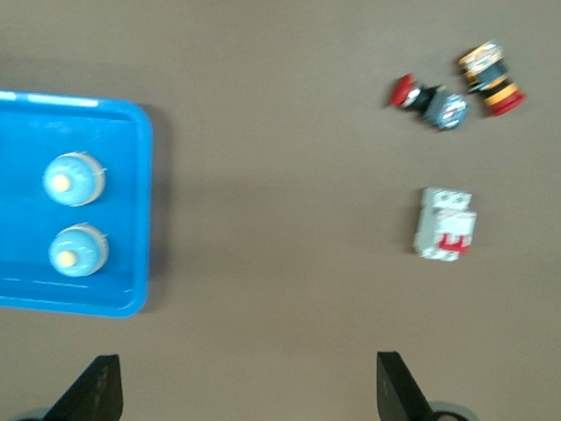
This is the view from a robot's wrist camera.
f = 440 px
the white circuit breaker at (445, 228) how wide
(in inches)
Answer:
2.3 inches
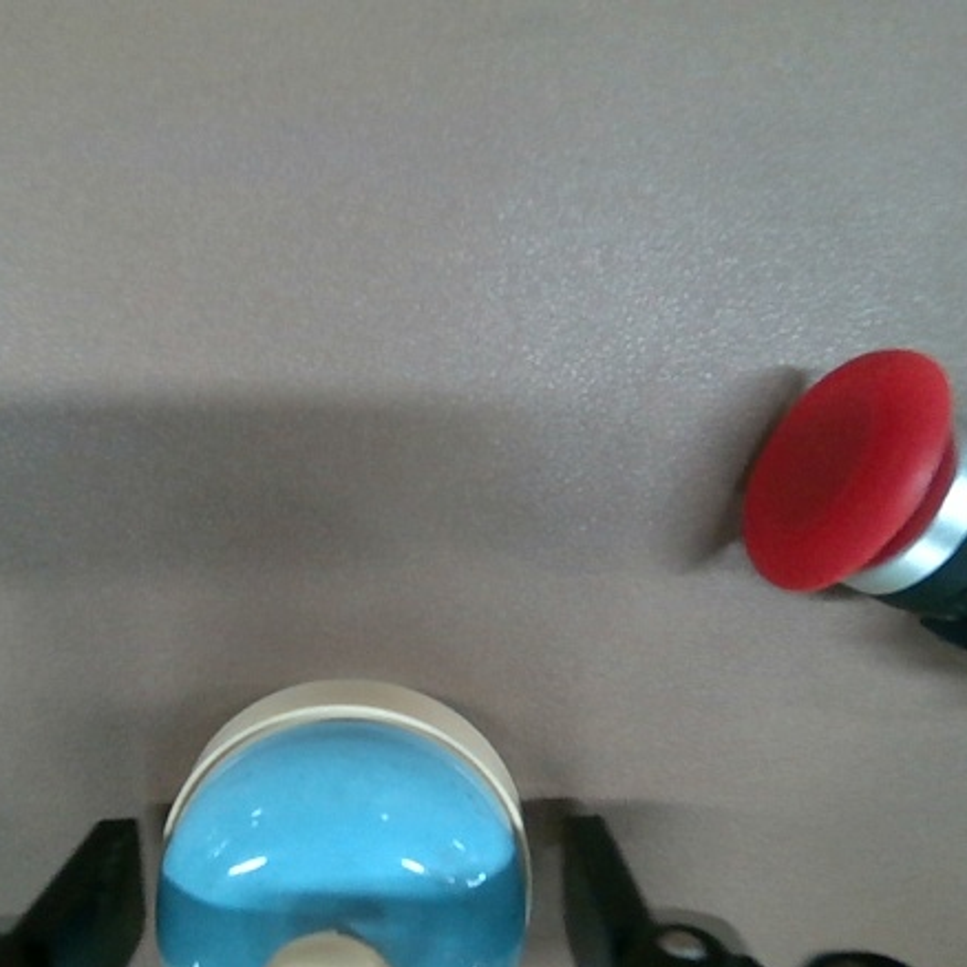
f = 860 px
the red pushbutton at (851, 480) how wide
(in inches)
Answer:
1.4 inches
